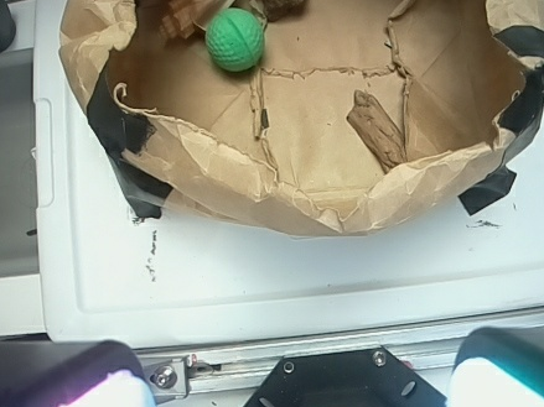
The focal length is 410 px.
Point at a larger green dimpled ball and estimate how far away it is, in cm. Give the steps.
Pixel: (234, 36)
Endpoints: (234, 8), (234, 71)
Span in the image = 71 - 8 = 63 px
Physical span: about 4.0 cm
Depth = focal length * physical span / span in the image = 410 * 4.0 / 63 = 26.0 cm
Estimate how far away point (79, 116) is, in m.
0.297
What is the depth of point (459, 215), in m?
0.286
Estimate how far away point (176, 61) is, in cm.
29.9
